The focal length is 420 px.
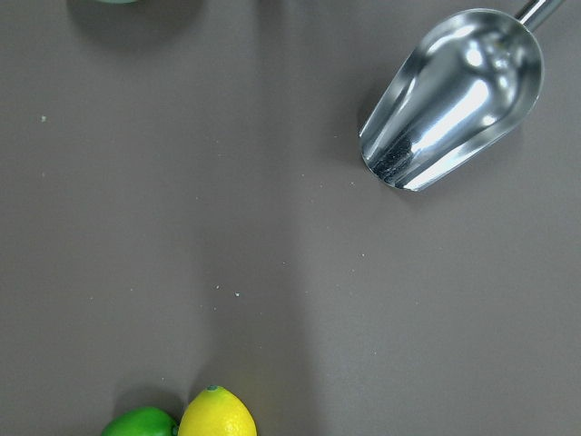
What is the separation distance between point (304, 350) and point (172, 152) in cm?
21.4

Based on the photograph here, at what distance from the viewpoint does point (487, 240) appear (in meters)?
0.353

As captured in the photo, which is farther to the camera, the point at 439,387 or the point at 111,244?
the point at 111,244

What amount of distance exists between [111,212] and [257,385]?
209mm

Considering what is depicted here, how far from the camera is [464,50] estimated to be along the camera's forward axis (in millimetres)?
326

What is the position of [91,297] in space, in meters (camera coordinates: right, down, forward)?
(-0.189, 0.076, 0.396)

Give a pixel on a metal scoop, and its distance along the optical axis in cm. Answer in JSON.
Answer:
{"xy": [454, 101], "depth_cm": 33.1}

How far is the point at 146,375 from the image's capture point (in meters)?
0.392

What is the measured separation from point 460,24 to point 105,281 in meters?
0.374

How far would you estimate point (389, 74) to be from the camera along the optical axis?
1.178 feet

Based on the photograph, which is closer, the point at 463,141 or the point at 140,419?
the point at 463,141

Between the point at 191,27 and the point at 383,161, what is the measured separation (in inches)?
8.26

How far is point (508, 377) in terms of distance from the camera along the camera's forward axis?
1.165 feet

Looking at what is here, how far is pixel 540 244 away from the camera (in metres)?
0.348

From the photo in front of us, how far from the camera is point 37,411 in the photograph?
0.406 m

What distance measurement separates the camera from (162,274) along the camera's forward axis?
0.387m

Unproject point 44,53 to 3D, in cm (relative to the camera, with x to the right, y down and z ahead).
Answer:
(-23.3, -15.4, 39.4)

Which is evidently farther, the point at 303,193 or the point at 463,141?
the point at 303,193
